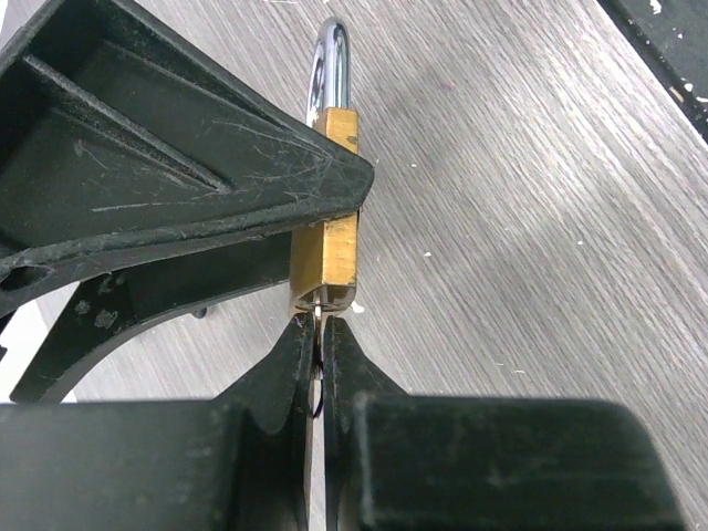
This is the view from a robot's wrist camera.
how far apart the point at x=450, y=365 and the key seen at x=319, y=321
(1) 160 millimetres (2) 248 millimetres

(1)

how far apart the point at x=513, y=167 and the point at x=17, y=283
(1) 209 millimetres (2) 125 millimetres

(1)

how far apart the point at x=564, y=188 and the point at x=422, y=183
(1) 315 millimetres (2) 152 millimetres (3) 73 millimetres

(3)

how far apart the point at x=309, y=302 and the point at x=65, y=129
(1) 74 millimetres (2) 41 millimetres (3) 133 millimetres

(1)

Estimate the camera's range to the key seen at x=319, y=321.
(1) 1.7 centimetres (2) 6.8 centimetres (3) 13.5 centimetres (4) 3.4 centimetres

(3)

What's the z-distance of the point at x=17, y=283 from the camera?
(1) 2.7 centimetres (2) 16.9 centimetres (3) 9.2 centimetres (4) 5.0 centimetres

(3)

